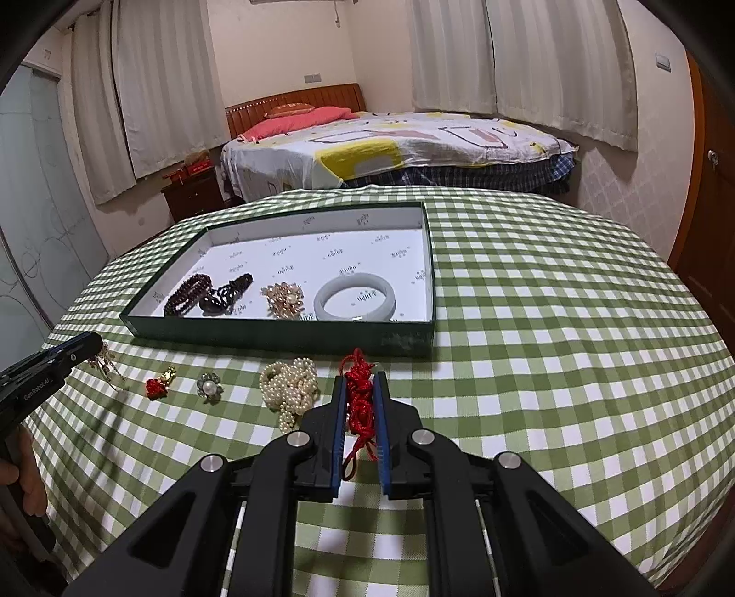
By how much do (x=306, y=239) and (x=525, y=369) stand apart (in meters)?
0.29

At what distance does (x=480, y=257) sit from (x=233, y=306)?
25.8cm

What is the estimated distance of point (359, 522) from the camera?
4.51 inches

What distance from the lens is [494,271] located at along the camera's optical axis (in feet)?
0.83

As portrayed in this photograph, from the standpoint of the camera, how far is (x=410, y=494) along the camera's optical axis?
0.06 m

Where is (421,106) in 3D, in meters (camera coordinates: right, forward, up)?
(0.479, 1.650, 1.565)

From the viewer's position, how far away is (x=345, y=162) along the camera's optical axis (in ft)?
1.86

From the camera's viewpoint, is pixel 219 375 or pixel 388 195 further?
pixel 388 195

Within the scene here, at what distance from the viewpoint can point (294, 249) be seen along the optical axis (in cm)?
33.1

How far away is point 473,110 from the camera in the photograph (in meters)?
1.31

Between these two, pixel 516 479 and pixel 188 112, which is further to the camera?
pixel 188 112

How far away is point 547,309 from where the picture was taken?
20.4cm

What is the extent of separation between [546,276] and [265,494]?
0.29m

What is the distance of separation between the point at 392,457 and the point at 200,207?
2.32 metres

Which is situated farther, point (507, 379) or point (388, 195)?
point (388, 195)

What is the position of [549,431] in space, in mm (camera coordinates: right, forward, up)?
(115, 130, -70)

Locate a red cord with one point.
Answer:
(359, 400)

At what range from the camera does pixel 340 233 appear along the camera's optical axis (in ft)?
1.13
